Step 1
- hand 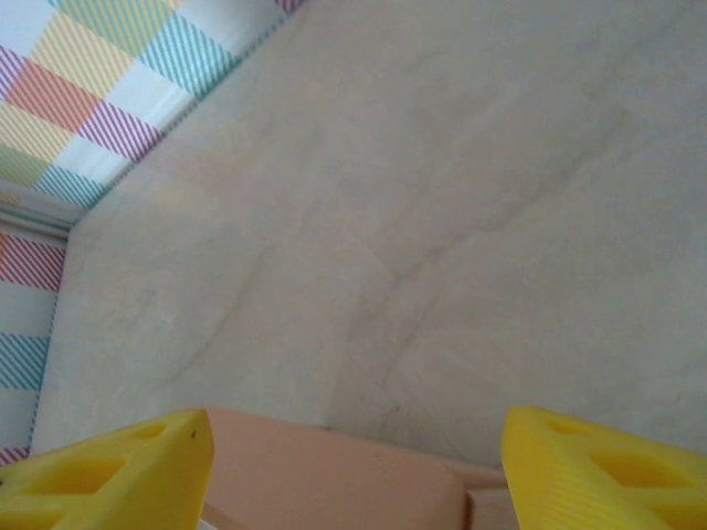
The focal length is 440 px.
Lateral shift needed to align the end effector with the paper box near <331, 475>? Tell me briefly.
Close to 0.3 in to the left.

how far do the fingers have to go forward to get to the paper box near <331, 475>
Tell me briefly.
Estimated 1.4 in.

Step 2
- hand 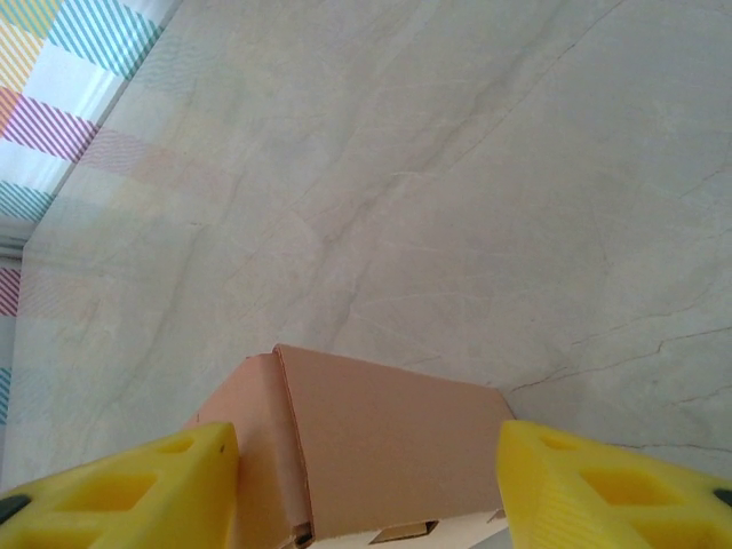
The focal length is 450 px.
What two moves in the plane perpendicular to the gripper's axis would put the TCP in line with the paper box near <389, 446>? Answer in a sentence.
Translate 0.2 in to the right and 0.3 in down.

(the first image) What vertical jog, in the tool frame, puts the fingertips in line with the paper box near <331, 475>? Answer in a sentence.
Move 2.3 in down.

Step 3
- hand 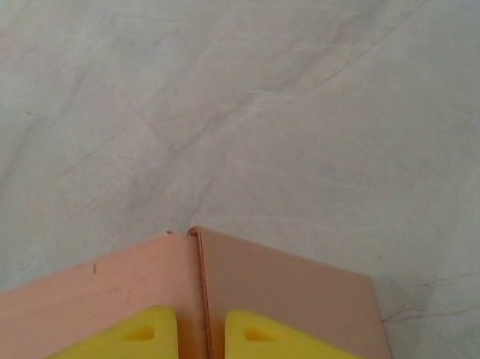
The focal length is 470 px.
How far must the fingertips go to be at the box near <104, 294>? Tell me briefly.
approx 1.0 in

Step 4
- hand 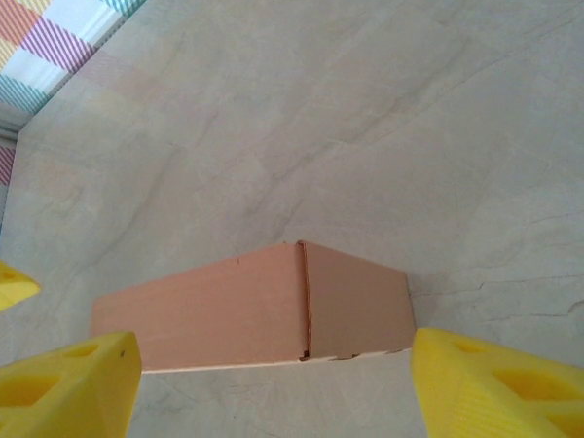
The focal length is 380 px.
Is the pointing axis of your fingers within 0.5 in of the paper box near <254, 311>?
no

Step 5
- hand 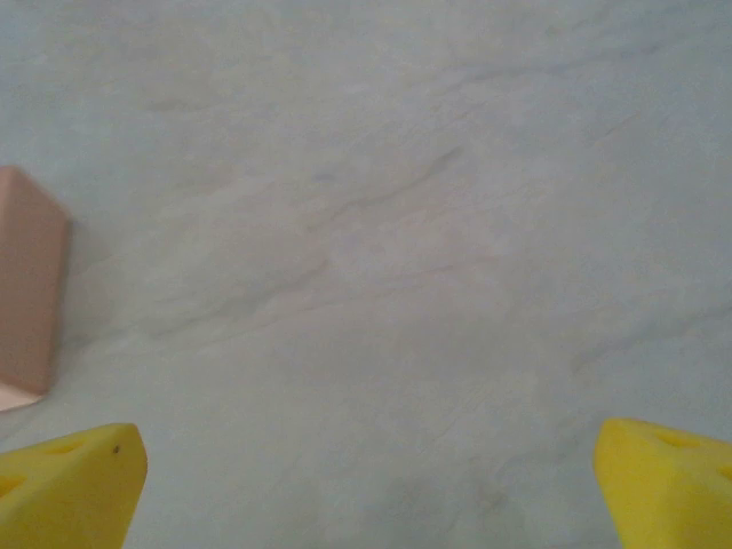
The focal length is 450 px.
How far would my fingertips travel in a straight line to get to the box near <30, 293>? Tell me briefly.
7.6 in, roughly.

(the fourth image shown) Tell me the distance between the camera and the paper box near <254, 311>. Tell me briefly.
About 5.5 in.

